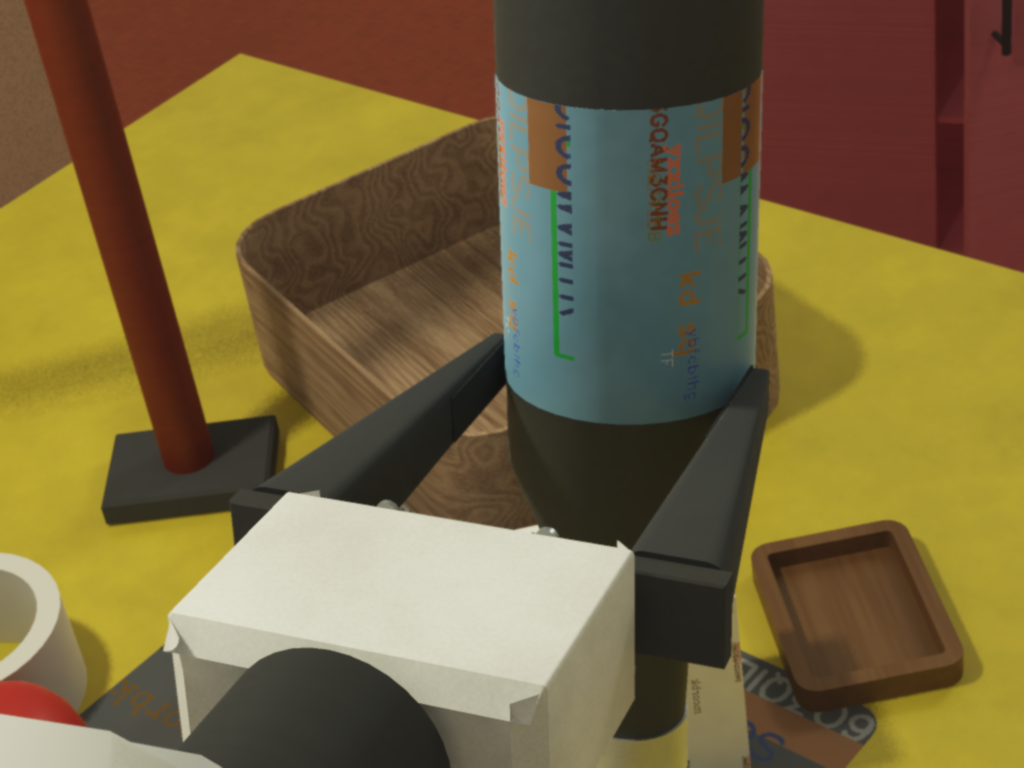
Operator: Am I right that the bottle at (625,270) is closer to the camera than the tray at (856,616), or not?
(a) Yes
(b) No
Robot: (a) Yes
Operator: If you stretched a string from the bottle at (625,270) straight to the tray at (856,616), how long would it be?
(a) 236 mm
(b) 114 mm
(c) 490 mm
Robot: (c) 490 mm
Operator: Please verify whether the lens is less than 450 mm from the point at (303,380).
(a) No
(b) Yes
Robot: (a) No
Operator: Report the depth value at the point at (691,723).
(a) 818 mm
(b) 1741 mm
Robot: (a) 818 mm
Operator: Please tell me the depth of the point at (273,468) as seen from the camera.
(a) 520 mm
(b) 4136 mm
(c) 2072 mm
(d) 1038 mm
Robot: (d) 1038 mm
